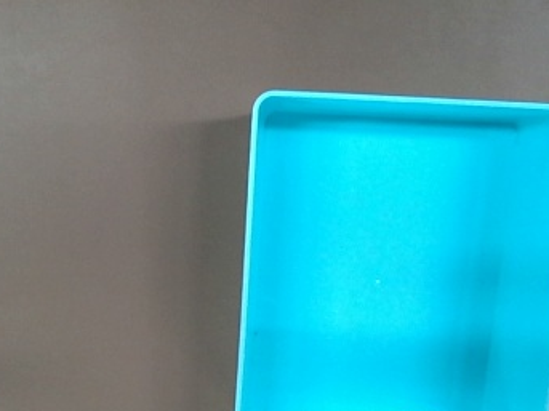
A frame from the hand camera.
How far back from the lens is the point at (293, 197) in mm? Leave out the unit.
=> 553
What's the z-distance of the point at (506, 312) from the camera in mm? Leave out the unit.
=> 556
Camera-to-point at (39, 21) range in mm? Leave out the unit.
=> 529
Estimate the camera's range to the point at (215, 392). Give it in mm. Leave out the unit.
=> 573
